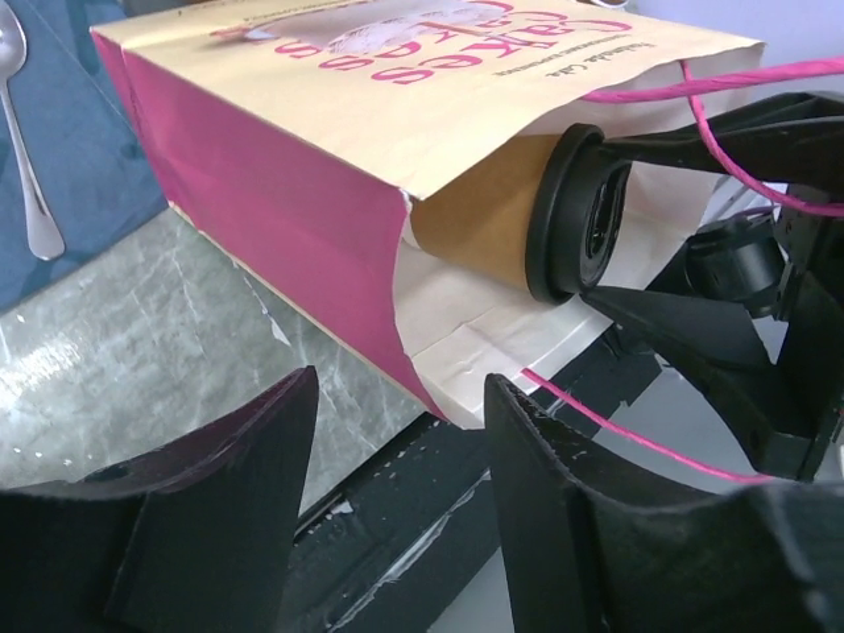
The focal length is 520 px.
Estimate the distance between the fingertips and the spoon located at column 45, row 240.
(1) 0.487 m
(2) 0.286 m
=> 2
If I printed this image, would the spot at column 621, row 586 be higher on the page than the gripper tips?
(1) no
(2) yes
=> 1
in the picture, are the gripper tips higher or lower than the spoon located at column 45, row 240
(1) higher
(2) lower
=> 2
